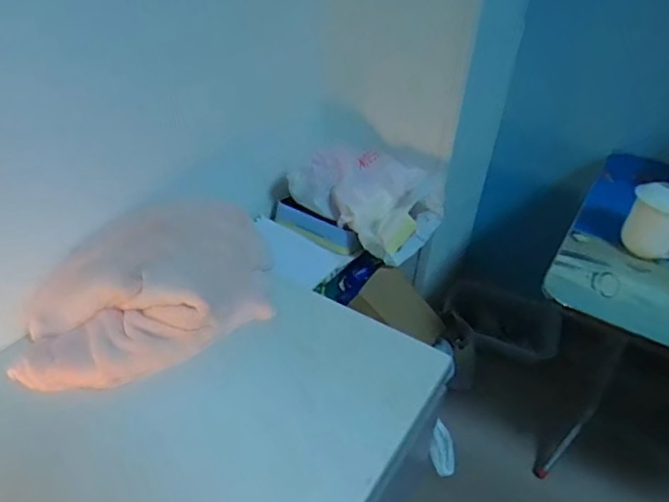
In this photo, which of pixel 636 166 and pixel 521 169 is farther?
pixel 521 169

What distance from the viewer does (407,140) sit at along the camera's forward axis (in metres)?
1.06

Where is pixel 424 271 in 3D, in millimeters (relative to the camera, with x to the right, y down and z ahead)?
(207, 48, 1220)

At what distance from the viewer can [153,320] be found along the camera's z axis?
0.69m

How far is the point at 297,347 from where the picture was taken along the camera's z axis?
0.72m

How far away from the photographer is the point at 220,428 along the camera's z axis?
62.5 centimetres

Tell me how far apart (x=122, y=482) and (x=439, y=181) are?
74.5 cm

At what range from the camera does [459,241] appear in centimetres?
141.4

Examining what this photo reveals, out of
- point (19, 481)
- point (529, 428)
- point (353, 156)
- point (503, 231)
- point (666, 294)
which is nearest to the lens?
point (19, 481)

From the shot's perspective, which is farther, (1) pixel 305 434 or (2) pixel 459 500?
(2) pixel 459 500

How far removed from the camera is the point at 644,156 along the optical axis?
42.62 inches

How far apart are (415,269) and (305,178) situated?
0.37 metres

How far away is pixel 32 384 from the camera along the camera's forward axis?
634mm

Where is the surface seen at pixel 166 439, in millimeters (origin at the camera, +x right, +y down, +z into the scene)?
(-192, 216, 611)

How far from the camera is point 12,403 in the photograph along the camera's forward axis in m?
0.62

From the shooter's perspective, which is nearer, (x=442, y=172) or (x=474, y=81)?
(x=442, y=172)

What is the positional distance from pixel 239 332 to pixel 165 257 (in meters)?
0.14

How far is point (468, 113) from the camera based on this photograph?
1.31 metres

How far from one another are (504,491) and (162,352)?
0.75 metres

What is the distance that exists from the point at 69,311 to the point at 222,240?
8.83 inches

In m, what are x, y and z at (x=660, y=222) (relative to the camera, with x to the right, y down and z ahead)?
(0.490, -0.043, 0.803)

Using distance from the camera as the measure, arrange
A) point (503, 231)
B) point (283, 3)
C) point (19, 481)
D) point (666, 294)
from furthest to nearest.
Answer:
point (503, 231)
point (283, 3)
point (666, 294)
point (19, 481)

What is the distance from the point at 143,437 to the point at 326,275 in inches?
18.00
